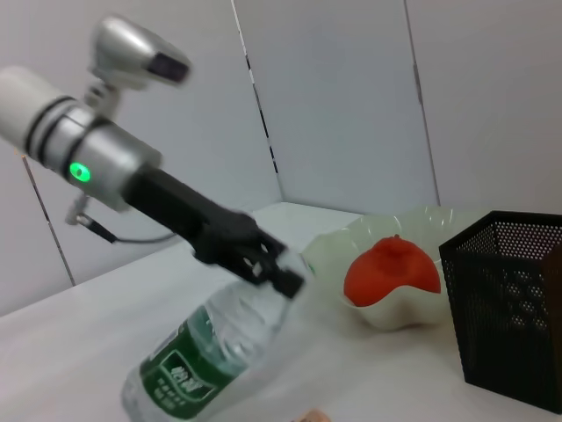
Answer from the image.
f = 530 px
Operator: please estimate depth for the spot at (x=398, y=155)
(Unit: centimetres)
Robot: About 70.8 cm.
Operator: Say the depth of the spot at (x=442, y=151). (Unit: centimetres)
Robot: 64.2 cm from the camera.
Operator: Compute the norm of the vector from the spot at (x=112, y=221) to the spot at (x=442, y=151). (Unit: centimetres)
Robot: Somewhere around 53.3 cm.
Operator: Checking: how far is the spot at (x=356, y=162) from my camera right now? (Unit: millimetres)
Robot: It's about 789 mm away.
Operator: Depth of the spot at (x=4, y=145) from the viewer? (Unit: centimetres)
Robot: Looks like 78.2 cm.
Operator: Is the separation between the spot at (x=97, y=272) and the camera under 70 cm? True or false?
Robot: False.
